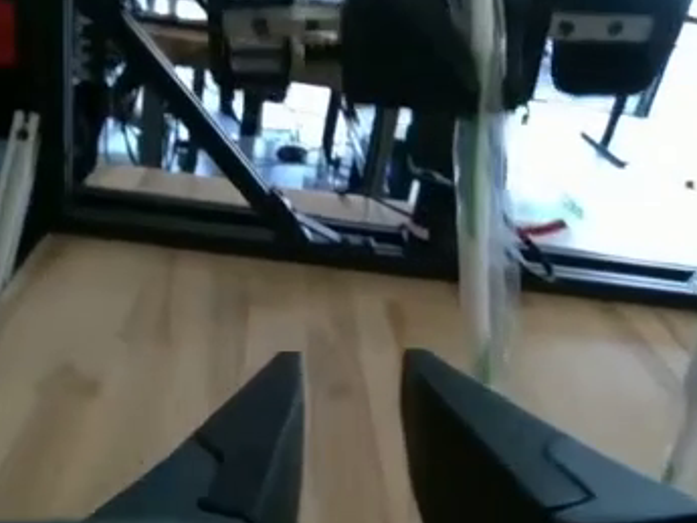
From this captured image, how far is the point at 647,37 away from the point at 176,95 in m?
0.365

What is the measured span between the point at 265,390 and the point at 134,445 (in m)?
0.314

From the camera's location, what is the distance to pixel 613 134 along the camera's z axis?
439.9 cm

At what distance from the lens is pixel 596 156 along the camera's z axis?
4.075 m

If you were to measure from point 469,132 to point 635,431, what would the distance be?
1.140ft

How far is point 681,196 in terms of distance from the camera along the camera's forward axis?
3.779 metres

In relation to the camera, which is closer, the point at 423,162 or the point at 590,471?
the point at 590,471

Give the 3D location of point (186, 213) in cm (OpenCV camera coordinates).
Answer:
(-15.4, -4.6, 61.6)

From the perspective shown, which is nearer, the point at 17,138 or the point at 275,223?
the point at 17,138

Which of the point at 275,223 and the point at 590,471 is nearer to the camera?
the point at 590,471

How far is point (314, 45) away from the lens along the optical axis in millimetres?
262

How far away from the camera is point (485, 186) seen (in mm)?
210

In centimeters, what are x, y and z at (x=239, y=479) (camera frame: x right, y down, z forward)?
(-1.1, 2.1, 6.4)

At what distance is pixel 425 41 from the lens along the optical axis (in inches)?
8.83

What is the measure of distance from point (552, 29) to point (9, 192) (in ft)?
1.370

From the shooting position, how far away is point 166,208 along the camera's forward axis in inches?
24.14

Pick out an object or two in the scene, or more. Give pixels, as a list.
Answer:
- toothbrush (485, 219)

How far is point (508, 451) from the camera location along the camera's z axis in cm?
7.2
